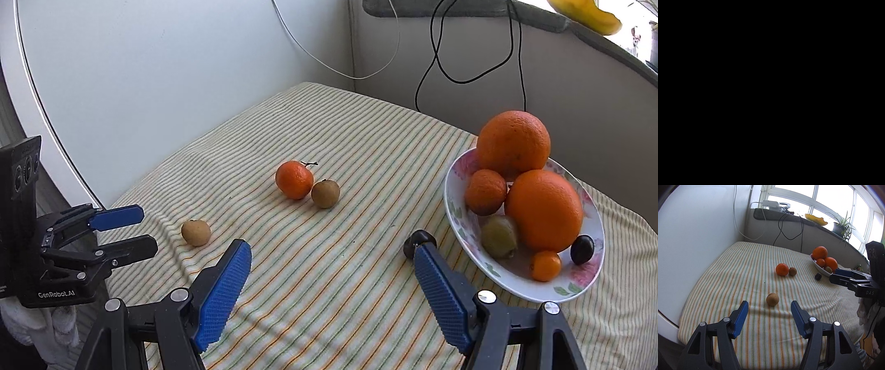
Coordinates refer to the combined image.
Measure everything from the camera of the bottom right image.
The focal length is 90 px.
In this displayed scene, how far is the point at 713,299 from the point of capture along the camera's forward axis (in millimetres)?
148

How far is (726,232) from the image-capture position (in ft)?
0.944

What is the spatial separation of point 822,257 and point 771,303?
289mm

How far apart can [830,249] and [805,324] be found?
0.745 meters

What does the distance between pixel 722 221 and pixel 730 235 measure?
0.326 ft

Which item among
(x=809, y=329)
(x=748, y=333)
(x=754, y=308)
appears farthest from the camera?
(x=754, y=308)

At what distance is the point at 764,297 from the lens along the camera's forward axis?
182mm

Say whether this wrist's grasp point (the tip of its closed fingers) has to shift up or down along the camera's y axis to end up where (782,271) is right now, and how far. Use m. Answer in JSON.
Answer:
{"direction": "up", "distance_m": 0.057}

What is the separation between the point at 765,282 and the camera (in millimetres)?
213

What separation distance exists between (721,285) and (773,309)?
0.127 metres

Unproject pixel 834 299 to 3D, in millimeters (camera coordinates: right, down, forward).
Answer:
(198, 61, 207)

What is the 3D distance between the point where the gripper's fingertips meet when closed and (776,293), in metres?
0.069

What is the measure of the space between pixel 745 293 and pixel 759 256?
177 millimetres

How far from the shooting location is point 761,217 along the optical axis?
45.5 cm

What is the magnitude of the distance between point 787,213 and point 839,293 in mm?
531

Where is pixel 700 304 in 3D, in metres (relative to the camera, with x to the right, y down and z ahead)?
(-0.143, 0.051, 0.132)

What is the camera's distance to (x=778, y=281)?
0.226 m

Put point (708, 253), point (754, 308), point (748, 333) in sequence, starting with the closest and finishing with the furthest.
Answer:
point (748, 333)
point (754, 308)
point (708, 253)

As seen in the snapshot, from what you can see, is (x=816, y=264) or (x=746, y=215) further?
(x=746, y=215)

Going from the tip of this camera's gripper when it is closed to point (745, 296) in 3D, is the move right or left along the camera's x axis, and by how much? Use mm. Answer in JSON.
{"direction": "left", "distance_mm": 50}

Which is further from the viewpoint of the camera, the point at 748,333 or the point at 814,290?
the point at 814,290

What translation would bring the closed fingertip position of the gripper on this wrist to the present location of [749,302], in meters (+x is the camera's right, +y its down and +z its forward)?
(-0.039, 0.009, 0.035)

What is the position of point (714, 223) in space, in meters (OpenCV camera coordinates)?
(-0.171, -0.173, 0.185)

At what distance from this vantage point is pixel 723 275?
0.206m

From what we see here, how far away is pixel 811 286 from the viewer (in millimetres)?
232

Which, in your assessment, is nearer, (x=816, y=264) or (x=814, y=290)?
(x=814, y=290)

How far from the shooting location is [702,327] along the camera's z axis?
5.2cm
